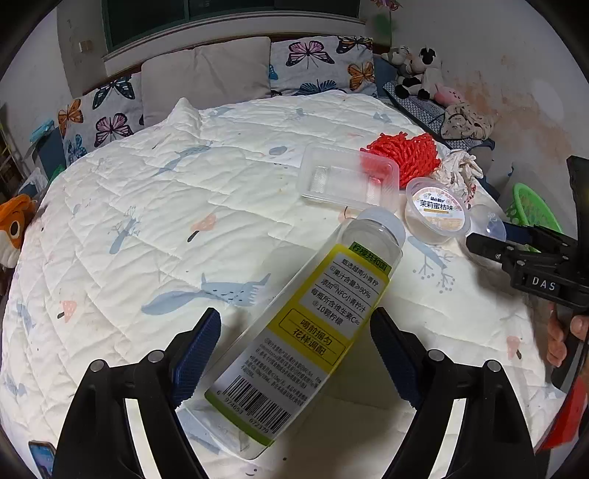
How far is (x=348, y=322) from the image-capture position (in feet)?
0.309

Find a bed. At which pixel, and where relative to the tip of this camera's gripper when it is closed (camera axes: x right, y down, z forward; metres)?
[154,206], offset (-0.147, -0.081, 0.074)

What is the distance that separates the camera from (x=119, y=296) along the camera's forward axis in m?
0.151

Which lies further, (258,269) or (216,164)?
(216,164)

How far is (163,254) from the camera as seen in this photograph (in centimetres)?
17.4

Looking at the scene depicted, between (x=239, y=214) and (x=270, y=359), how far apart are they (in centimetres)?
14.3

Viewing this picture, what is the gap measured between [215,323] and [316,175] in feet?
0.589

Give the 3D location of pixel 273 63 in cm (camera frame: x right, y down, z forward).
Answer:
(-8.7, -80.8, 72.7)

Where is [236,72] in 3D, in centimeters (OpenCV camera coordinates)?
(-23.6, -73.8, 70.0)

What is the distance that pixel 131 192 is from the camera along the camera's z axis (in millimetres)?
220

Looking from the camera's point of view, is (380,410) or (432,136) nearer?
(380,410)

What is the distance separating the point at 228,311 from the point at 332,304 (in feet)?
0.271

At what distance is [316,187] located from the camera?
0.218 m

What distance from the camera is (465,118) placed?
65.0 centimetres

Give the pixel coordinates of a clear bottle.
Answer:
(305,332)

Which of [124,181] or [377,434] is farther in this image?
[124,181]

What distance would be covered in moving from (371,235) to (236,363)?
0.310 ft

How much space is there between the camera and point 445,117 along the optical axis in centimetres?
72.6

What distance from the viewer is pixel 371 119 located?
32.5 centimetres
